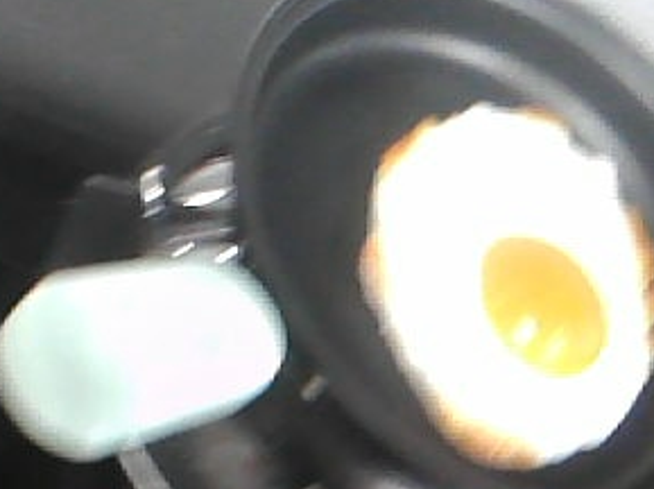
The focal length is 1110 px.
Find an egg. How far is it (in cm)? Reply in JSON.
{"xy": [508, 263], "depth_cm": 29.1}
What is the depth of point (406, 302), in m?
0.275
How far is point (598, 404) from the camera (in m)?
0.288
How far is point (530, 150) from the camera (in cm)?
31.5
